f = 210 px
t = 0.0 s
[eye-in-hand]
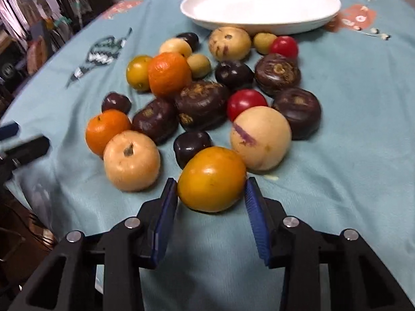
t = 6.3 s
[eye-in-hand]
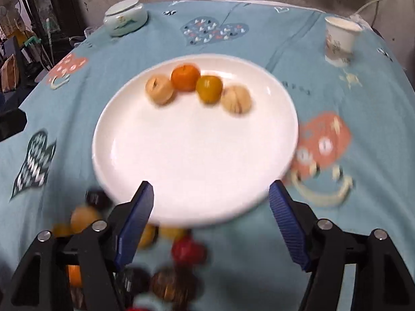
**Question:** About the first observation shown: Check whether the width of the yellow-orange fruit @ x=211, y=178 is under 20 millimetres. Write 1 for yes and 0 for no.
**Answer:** 0

